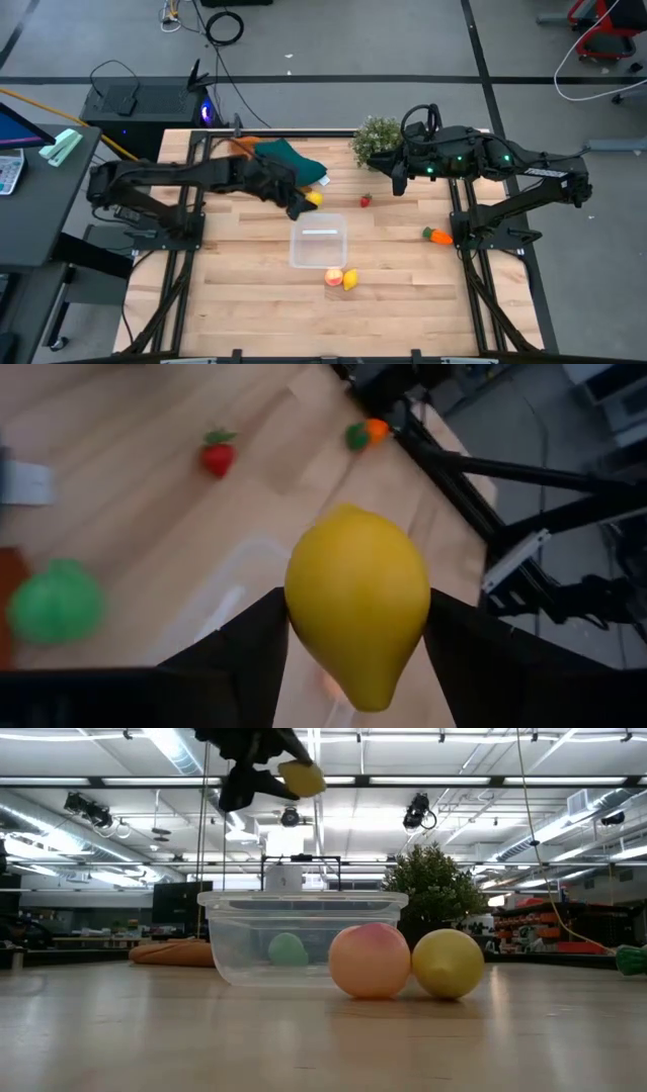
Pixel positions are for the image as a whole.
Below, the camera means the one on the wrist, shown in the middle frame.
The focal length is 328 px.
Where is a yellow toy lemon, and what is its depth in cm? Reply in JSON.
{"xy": [355, 602], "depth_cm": 8.4}
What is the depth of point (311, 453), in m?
0.45
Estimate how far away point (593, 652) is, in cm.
270.8
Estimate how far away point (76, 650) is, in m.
0.24
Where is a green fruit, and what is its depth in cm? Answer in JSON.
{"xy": [55, 602], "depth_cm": 21.0}
